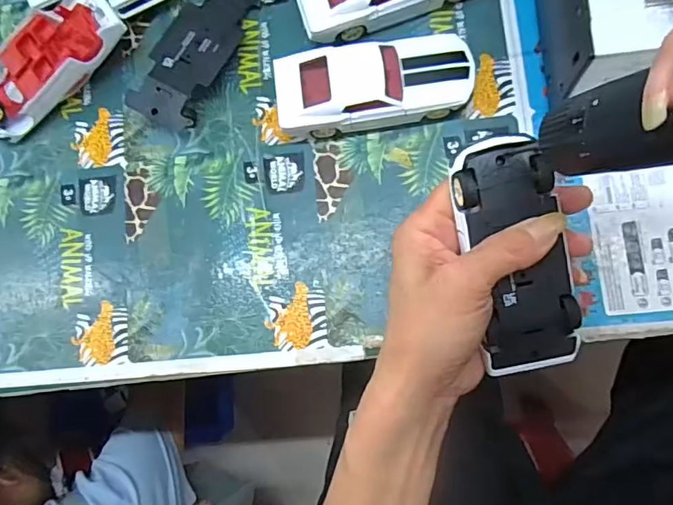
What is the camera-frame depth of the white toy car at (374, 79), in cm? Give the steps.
Opposite edges: (275, 95), (475, 72)
Real size across the view ≈ 13.5 cm
Apparent size = √((475 − 275)² + (95 − 72)²) = 201 px
Focal length ≈ 520 px
Distance from the camera = focal length × real size ÷ apparent size = 520 × 13.5 ÷ 201 = 34.9 cm
